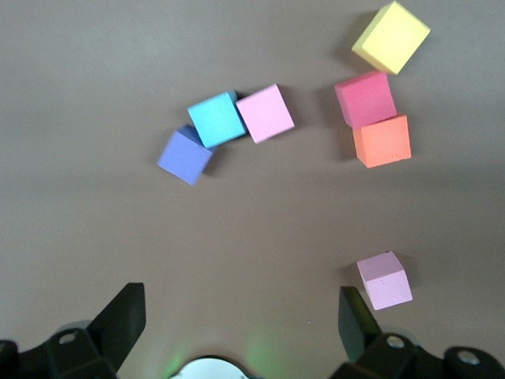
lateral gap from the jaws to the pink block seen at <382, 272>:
0.20 metres to the right
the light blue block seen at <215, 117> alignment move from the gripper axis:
0.05 metres to the left; 0.12 metres up
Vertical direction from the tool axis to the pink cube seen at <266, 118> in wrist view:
up
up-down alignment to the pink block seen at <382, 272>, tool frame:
0.12 metres down
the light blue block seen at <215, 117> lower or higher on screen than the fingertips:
higher
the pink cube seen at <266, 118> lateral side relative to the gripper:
right
